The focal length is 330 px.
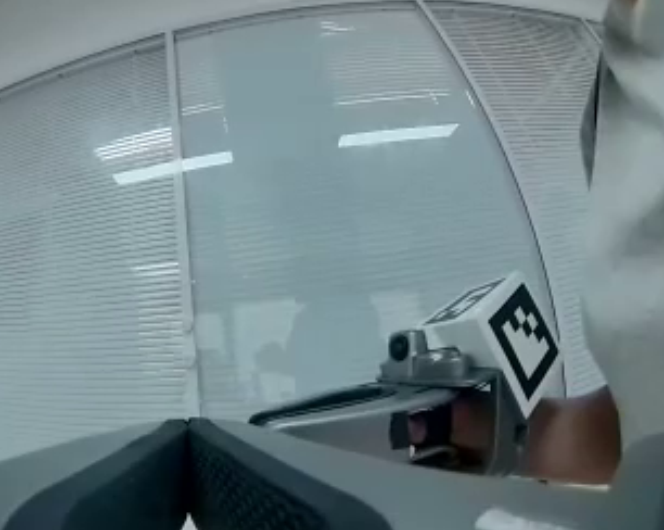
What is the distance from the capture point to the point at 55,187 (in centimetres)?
84.2

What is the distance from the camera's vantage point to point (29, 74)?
898 millimetres

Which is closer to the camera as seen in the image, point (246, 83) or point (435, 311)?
point (435, 311)

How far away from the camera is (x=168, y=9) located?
3.635ft

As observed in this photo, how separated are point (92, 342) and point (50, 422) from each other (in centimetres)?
29.6

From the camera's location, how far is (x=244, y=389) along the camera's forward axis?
32.07 inches

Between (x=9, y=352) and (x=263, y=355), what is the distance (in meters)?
0.837

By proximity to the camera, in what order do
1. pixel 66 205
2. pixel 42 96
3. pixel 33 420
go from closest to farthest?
1. pixel 33 420
2. pixel 66 205
3. pixel 42 96

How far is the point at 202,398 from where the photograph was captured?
2.577 ft

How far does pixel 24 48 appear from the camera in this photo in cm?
94.8

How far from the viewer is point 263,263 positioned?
90.6 centimetres

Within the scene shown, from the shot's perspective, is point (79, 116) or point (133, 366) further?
point (79, 116)

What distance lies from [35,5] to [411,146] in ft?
7.024

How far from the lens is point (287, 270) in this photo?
0.913m

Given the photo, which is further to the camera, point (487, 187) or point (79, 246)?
point (487, 187)

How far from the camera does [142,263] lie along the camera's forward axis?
84.0 cm

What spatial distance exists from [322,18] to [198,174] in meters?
0.873

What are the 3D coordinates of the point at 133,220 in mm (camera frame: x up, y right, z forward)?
(141, -593, 867)

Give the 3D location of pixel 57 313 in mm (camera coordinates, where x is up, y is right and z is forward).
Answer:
(-163, -812, 749)

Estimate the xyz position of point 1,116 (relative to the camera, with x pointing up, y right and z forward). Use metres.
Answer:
(0.707, -1.394, 0.866)

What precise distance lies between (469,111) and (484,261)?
0.539 m

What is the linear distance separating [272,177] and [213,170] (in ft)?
0.608

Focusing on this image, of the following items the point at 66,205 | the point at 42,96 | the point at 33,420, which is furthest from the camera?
the point at 42,96
